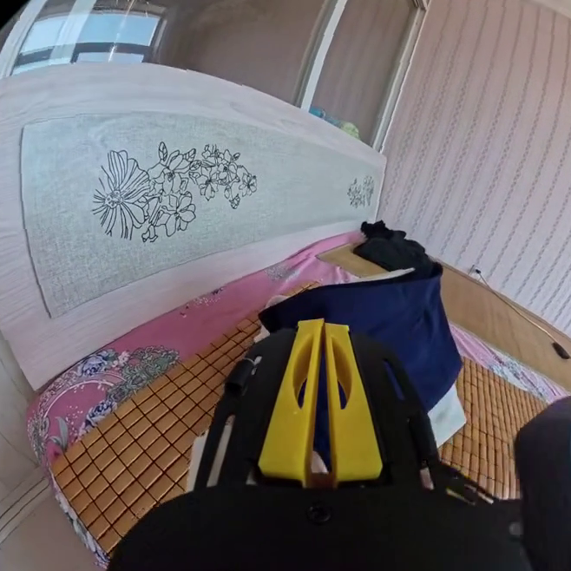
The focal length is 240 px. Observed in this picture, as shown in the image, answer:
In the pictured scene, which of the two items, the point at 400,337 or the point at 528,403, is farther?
the point at 528,403

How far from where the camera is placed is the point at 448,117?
1374mm

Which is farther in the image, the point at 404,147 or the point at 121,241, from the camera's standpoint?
the point at 404,147

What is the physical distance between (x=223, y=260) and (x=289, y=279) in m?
0.268

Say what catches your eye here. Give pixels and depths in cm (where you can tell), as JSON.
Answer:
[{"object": "striped wall", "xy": [534, 155]}, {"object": "mat", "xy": [142, 436], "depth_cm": 33.7}, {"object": "white garment", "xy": [449, 421], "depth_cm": 32.6}]

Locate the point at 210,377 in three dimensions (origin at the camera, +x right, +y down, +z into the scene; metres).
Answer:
(-0.161, 0.185, 0.476)

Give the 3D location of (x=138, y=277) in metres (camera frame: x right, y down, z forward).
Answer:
(-0.360, -0.030, 0.551)

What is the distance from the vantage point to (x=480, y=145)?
4.281 feet

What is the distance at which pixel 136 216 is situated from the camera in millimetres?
499

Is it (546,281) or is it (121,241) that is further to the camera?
(546,281)

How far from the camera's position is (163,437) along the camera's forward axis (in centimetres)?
34.4

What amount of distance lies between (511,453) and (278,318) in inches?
32.56

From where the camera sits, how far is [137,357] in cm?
49.0

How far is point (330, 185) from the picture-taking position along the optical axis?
1.172 meters

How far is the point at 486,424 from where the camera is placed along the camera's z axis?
0.508m

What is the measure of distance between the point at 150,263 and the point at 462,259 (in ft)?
6.984

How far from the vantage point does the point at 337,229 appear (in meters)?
1.462

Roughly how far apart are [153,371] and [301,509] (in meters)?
0.533
